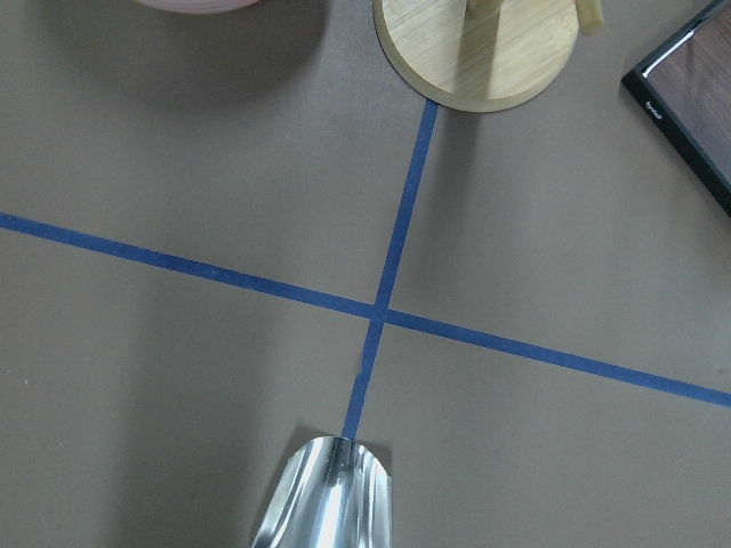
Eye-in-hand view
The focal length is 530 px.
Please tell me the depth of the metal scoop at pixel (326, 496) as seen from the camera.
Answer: 34.7 cm
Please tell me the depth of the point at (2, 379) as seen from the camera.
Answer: 35.1 cm
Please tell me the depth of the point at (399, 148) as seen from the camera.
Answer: 37.8 cm
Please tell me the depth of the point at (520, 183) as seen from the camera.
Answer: 38.4 cm
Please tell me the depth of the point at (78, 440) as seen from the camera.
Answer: 35.4 cm
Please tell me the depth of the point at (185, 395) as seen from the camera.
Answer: 36.0 cm
